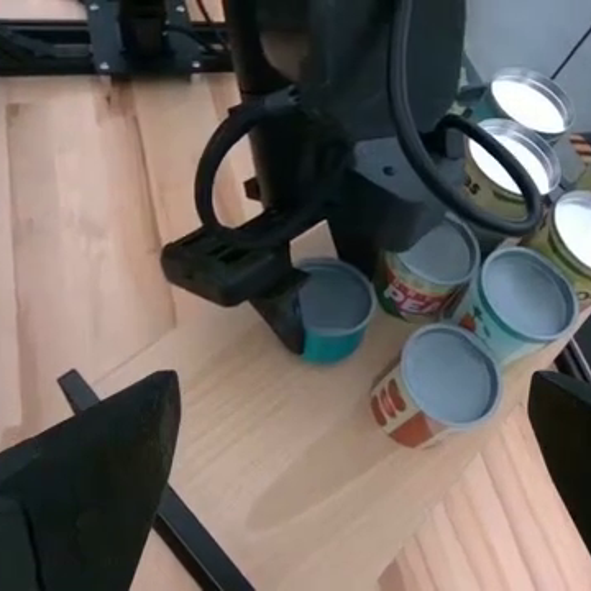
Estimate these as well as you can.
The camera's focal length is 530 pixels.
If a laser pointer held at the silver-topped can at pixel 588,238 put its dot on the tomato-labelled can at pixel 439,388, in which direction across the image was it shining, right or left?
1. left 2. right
1.
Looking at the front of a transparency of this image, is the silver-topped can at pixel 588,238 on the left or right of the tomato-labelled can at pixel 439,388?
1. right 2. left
1.
